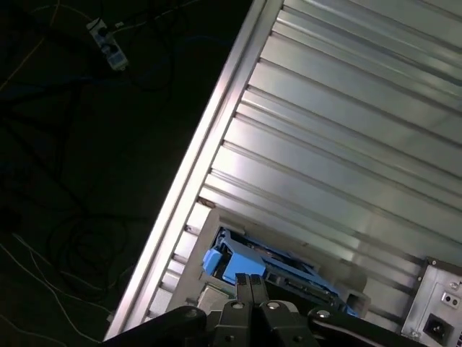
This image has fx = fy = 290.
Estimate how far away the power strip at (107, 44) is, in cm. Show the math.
Physical span ≈ 23.6 cm
Opposite edges: (93, 21), (123, 69)
Span in the image = √((123 - 93)² + (69 - 21)²) = 57 px
Depth = focal length × physical span / span in the image = 290 × 23.6 / 57 = 120.1 cm
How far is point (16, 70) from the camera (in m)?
1.193
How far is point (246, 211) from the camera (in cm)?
36.8
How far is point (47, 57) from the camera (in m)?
1.194
